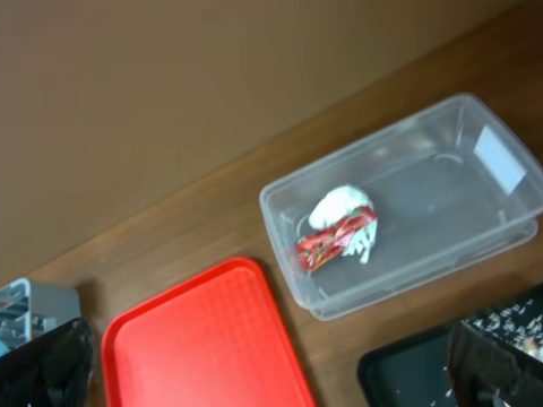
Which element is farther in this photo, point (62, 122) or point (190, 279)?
point (190, 279)

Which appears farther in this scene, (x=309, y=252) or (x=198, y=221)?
(x=198, y=221)

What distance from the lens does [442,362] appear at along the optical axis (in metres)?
0.448

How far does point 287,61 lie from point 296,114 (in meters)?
0.117

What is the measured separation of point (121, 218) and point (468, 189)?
61.5 centimetres

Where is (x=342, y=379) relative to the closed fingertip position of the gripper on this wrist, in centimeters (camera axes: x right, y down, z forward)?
(9.3, 19.6, 38.5)

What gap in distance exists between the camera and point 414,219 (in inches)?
21.11

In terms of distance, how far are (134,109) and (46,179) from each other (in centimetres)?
19.4

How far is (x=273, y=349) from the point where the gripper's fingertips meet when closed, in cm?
46.1

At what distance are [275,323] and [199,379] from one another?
0.456 feet

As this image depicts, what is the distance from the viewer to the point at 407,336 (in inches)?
18.77

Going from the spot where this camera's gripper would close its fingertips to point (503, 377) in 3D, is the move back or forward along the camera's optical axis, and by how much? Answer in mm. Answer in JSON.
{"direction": "back", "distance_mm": 22}

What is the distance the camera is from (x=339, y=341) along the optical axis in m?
0.501

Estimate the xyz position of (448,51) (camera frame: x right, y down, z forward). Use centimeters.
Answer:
(31.6, -27.1, 65.0)

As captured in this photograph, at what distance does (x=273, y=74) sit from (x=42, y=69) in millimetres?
315

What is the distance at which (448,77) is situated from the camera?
626mm

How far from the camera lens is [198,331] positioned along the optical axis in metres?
0.571

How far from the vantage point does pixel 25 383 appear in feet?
0.227

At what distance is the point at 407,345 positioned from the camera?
1.536 feet

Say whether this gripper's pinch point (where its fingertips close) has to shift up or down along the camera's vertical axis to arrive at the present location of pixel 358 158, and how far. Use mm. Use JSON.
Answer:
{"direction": "up", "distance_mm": 98}

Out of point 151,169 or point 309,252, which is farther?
point 151,169

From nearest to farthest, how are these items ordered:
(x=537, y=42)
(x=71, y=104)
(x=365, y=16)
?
(x=71, y=104) → (x=365, y=16) → (x=537, y=42)

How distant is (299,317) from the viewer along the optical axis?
53.2 cm

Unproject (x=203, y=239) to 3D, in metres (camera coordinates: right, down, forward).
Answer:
(-0.120, 0.063, 0.646)

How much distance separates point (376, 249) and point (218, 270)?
0.249 metres

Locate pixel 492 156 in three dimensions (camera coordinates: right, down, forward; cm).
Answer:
(29.5, -6.3, 48.7)

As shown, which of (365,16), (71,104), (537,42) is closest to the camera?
(71,104)
